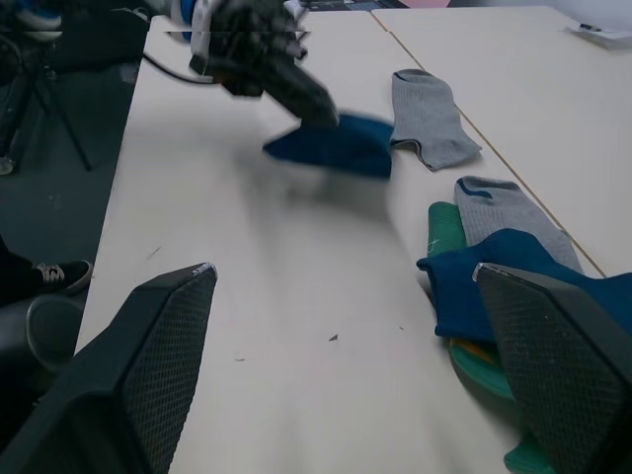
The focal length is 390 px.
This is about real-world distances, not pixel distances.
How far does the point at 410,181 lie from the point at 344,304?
0.16 metres

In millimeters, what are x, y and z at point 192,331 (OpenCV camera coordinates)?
(-27, 21, 84)

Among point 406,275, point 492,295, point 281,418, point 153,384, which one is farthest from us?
point 406,275

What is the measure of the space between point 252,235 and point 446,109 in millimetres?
300

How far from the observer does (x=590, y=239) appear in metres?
0.33

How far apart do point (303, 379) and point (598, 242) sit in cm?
28.0

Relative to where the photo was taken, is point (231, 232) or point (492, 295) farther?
point (231, 232)

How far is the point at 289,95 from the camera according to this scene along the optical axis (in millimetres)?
282

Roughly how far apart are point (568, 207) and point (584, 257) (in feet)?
0.20

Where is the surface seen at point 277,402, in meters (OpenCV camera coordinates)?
(-0.021, 0.097, 0.222)

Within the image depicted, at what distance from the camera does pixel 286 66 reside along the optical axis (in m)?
0.28

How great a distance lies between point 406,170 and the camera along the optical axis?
0.38 metres

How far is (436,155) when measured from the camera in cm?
39.4

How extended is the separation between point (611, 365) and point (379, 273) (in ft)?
0.76

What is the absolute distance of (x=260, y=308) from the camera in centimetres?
26.2

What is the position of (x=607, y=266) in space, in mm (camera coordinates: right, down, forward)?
(238, 26, 309)

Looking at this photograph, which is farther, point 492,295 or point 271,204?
point 271,204

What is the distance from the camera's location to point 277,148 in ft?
1.08

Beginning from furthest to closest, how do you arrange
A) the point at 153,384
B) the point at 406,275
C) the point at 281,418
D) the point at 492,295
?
the point at 406,275 > the point at 281,418 > the point at 492,295 > the point at 153,384

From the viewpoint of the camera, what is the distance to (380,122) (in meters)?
0.38

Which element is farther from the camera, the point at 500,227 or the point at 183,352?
the point at 500,227

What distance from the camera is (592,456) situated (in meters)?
0.06

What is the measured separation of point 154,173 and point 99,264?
10.8 cm
